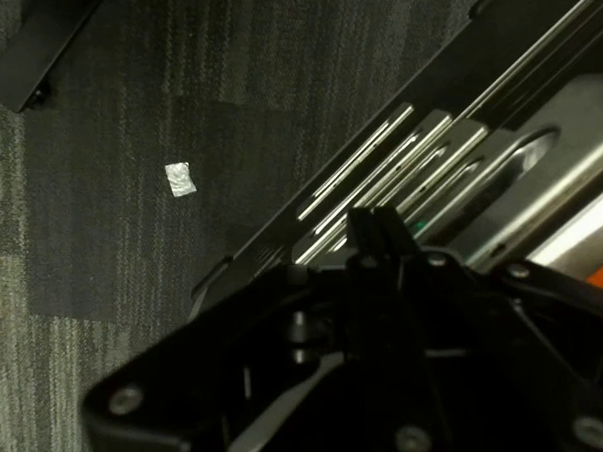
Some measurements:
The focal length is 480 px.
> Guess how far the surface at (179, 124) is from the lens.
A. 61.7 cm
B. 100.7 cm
B
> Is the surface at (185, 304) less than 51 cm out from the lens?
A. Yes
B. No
B
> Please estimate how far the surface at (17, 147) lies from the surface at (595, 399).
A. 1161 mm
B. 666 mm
A
